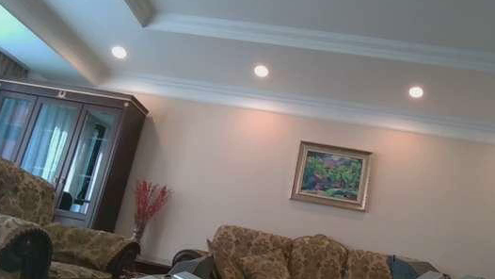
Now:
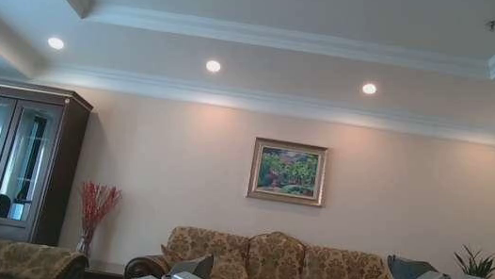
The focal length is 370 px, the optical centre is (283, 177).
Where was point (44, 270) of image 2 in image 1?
[102, 252]
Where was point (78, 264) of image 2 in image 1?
[131, 249]
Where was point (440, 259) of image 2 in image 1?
[490, 269]
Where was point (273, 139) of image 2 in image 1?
[317, 143]
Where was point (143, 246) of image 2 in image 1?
[190, 241]
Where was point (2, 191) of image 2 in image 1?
[66, 186]
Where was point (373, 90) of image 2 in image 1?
[419, 94]
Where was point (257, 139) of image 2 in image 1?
[302, 142]
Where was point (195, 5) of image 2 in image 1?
[246, 11]
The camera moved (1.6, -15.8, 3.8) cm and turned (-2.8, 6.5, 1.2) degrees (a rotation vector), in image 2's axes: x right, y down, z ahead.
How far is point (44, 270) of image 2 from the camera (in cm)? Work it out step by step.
Same point in image 1: (102, 252)
Lens distortion: small
With the camera's turn undone = (102, 252) rotated by (2.8, -6.5, -1.2) degrees = (50, 242)
Shift in y = 242 - 270 = -28 px
Pixels from centre = 242 - 177 = 65 px
Depth = (focal length * move down - pixels from centre * move ahead) / shift = (370 * (-15.8) - 65 * 3.8) / (-28) = (-5846 - 247) / (-28) = -6093 / (-28) = 217.6 cm
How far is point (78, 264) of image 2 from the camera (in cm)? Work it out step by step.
Same point in image 1: (131, 249)
Lens distortion: small
With the camera's turn undone = (131, 249) rotated by (2.8, -6.5, -1.2) degrees = (82, 238)
Shift in y = 238 - 264 = -26 px
Pixels from centre = 238 - 177 = 61 px
Depth = (focal length * move down - pixels from centre * move ahead) / shift = (370 * (-15.8) - 61 * 3.8) / (-26) = (-5846 - 231.8) / (-26) = -6077.8 / (-26) = 233.8 cm
